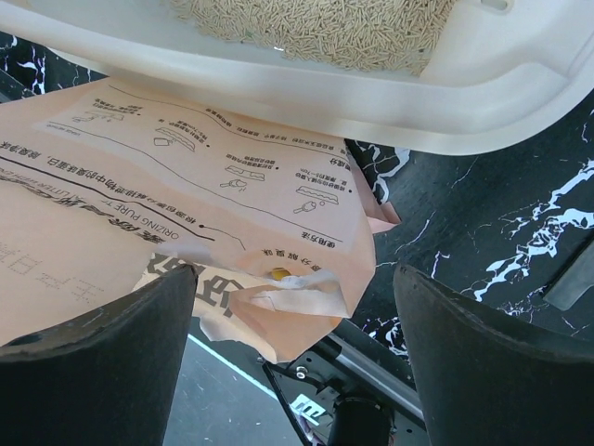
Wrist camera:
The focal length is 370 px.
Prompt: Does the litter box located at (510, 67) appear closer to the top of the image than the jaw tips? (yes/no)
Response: Yes

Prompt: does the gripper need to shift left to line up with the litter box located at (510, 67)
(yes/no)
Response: No

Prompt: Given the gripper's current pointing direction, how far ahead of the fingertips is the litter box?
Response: 77 millimeters

